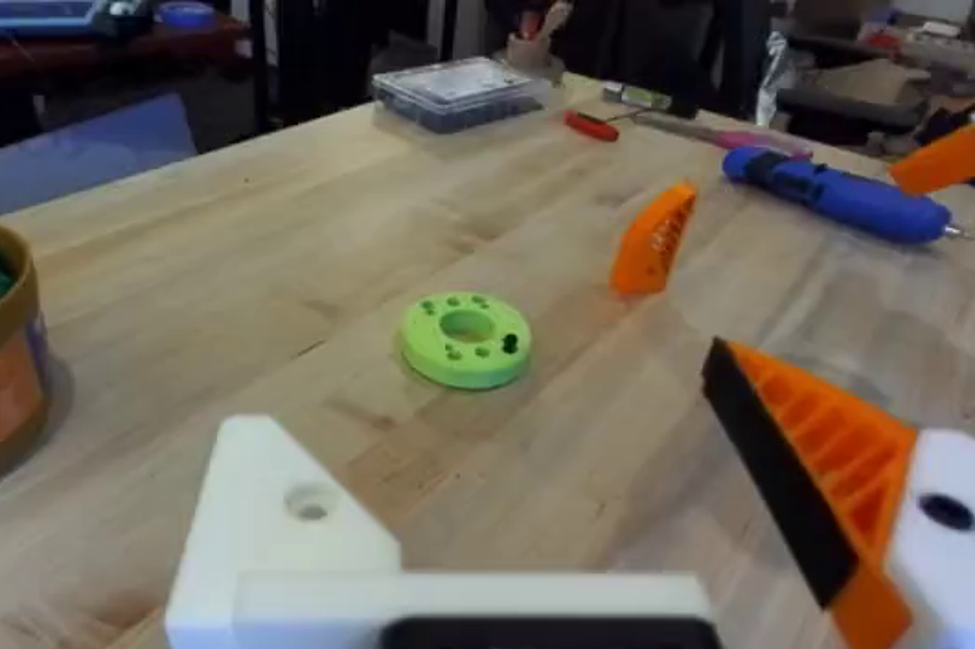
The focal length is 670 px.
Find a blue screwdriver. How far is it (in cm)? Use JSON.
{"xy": [834, 190], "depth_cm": 65.5}
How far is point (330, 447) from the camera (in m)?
0.387
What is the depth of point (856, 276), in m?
0.585
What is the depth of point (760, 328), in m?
0.514
